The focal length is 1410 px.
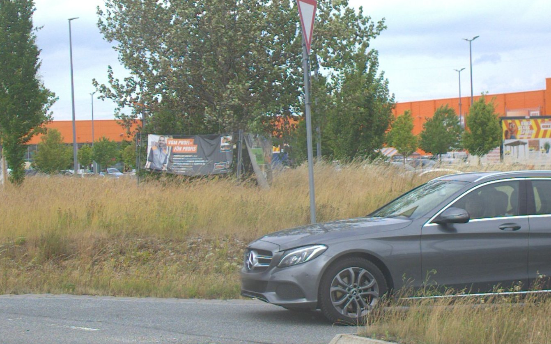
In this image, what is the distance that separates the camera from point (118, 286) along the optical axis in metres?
17.0

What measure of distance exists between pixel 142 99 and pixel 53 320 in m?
20.2

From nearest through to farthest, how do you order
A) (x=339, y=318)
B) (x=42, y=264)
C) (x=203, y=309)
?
(x=339, y=318) → (x=203, y=309) → (x=42, y=264)

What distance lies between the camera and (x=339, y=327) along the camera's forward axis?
13.4m

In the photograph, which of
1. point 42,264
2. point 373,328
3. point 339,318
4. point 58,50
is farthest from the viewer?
point 58,50

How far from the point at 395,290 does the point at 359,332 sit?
637 millimetres

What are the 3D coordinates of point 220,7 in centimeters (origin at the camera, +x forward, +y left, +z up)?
(3296, 130, 383)

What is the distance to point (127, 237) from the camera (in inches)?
827

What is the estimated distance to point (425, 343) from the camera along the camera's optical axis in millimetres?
10607

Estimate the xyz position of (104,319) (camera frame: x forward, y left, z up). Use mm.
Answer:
(13761, 1677, -1437)

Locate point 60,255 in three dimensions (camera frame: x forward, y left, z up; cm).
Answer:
(2059, 316, -122)

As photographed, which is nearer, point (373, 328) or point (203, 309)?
point (373, 328)

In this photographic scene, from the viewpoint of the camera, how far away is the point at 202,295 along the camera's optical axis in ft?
55.3

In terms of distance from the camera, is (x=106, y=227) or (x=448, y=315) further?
(x=106, y=227)

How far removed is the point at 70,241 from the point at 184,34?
1191 centimetres

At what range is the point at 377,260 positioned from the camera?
13343mm

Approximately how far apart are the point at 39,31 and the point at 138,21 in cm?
694

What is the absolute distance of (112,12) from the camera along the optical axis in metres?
34.8

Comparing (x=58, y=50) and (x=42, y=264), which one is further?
(x=58, y=50)

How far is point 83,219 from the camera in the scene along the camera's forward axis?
21785 millimetres

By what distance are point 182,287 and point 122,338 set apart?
16.3 feet

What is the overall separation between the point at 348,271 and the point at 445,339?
102 inches

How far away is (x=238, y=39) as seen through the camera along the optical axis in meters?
32.3
